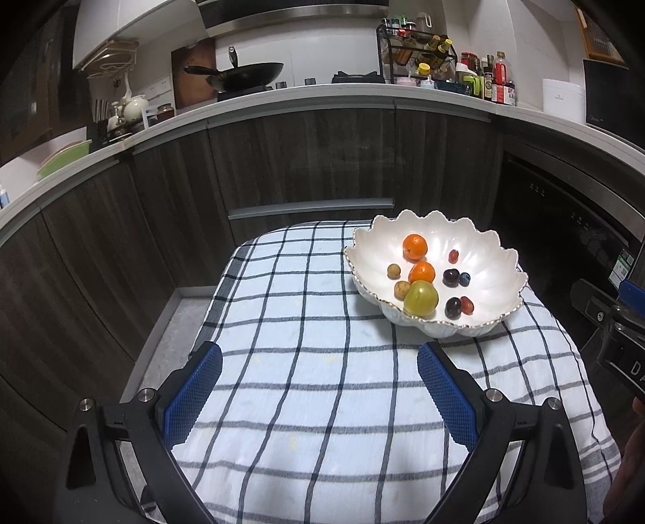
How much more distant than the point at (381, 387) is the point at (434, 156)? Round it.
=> 0.43 m
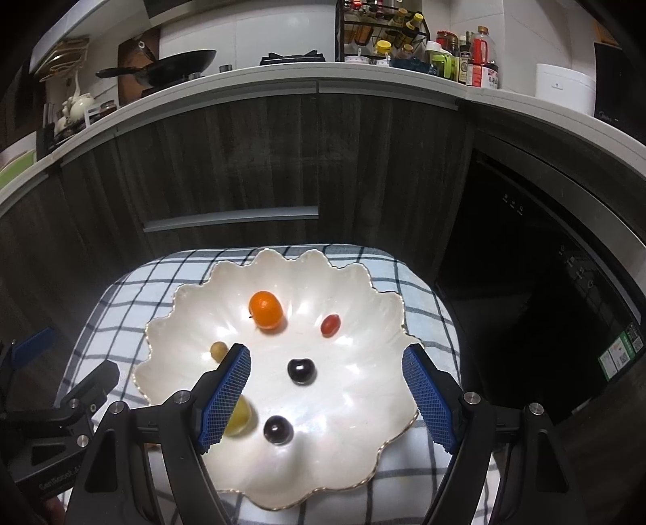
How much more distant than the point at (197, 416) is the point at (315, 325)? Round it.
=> 0.24 m
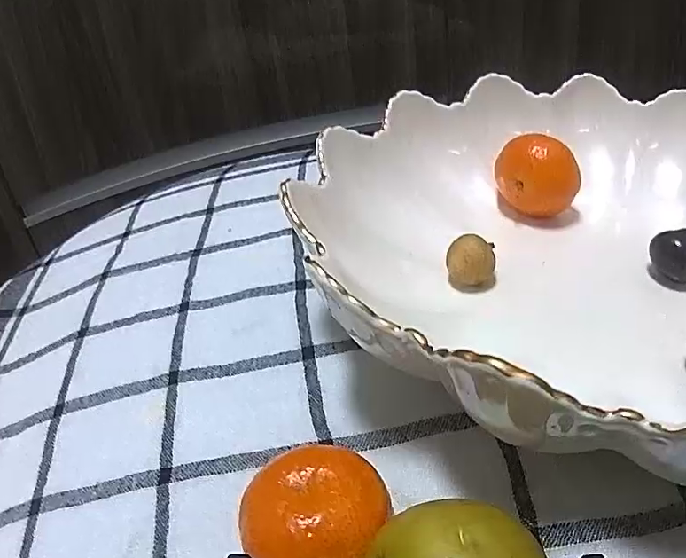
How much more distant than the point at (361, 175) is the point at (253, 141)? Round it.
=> 0.42 m
